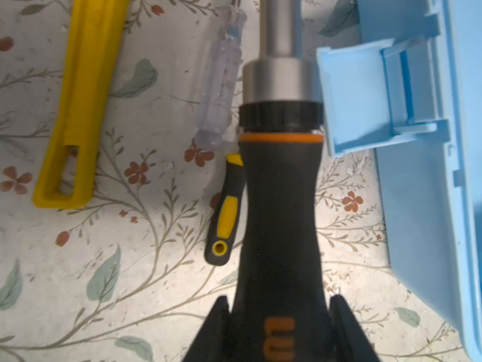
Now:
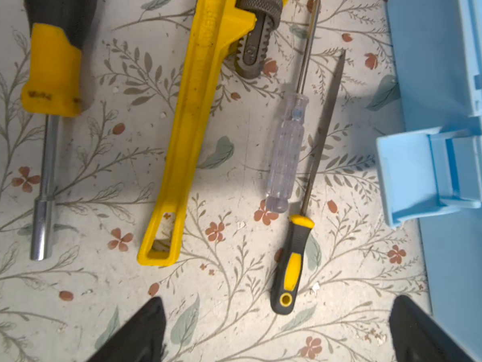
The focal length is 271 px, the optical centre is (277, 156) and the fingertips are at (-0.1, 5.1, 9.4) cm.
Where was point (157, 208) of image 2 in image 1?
[55, 139]
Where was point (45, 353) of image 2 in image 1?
out of view
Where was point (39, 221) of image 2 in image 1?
out of view
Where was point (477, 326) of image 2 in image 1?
[430, 271]
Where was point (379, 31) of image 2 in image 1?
out of view
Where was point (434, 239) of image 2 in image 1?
[391, 181]
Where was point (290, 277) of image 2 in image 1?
[225, 223]
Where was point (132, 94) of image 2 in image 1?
[20, 1]
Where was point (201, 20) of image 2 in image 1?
out of view
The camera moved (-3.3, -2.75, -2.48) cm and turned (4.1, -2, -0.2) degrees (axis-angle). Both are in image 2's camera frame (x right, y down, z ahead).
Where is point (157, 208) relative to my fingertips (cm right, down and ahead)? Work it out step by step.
In image 1: (55, 139)
Lens distortion: small
With the camera's turn undone = (55, 139) rotated by (-4.1, 2, 0.2) degrees = (71, 158)
Shift in x = 71 − 157 = -86 px
Pixels from centre = 71 − 277 = -206 px
Depth = (focal length × move right − pixels from centre × move ahead) ÷ shift = (271 × (-3.3) − (-206) × (-2.48)) ÷ (-86) = (-894.3 − 510.88) ÷ (-86) = -1405.18 ÷ (-86) = 16.3 cm
Right of the camera ≈ -7.2 cm
Down from the camera ≈ 2.9 cm
Offset = (right, down, depth) − fingertips = (-7.2, 2.9, 16.3) − (-0.1, 5.1, 9.4) = (-7.1, -2.2, 6.9) cm
If I closed now, would that point be between the fingertips? no
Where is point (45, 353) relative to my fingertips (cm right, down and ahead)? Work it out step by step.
In image 1: out of view, so can't triangulate
Depth ≈ 16.2 cm
Right of the camera ≈ -13.9 cm
Down from the camera ≈ 11.0 cm
Offset = (right, down, depth) − fingertips = (-13.9, 11.0, 16.2) − (-0.1, 5.1, 9.4) = (-13.8, 5.9, 6.8) cm
If I closed now, would that point be between the fingertips? no
